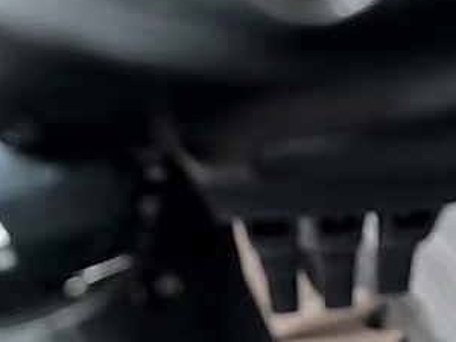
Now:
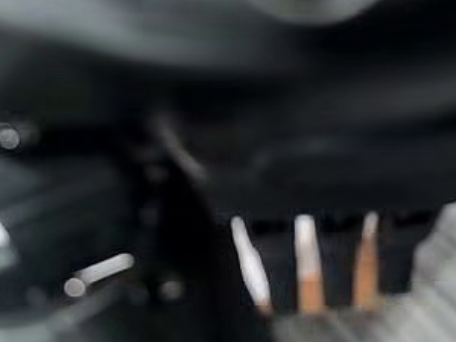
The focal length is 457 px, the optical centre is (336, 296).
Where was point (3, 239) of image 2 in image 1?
on the gripper
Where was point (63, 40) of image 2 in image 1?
on the gripper
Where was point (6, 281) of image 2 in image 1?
on the gripper
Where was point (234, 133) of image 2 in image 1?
on the gripper
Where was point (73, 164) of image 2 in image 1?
on the gripper
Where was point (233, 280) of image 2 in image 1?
on the gripper
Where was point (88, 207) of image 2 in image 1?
on the gripper
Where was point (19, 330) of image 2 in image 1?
on the gripper
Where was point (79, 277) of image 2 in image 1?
on the gripper
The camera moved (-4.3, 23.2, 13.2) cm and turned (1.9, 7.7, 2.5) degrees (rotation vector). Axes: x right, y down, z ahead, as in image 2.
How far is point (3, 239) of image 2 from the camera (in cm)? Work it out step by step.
Match in image 1: it moves with the camera, so can't triangulate
Depth ≈ 6.9 cm
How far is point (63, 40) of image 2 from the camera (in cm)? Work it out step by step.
Match in image 1: it moves with the camera, so can't triangulate
Depth ≈ 5.2 cm
